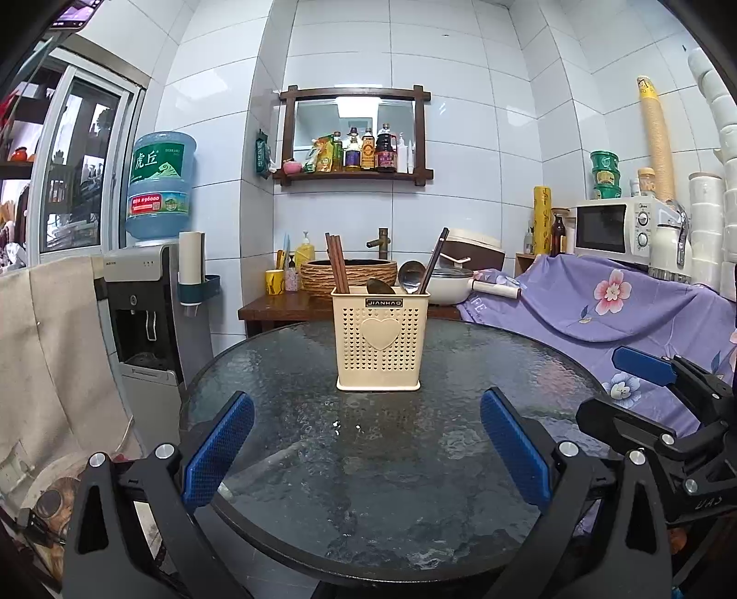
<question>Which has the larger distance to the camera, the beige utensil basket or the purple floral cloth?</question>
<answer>purple floral cloth</answer>
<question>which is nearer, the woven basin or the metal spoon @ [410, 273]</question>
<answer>metal spoon</answer>
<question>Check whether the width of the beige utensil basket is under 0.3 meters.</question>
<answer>yes</answer>
